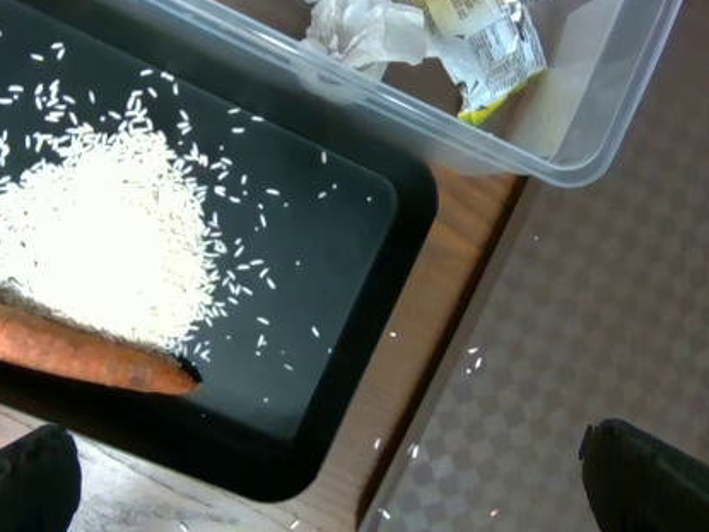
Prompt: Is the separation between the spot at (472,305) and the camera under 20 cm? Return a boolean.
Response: False

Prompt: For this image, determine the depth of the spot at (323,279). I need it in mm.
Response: About 307 mm.

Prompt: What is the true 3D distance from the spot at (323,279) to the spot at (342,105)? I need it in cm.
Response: Looks like 9.6 cm.

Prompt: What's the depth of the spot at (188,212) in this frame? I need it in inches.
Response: Around 11.5 in.

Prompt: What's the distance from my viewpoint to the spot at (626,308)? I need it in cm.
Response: 34.1 cm from the camera.

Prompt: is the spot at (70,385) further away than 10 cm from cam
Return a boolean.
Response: True

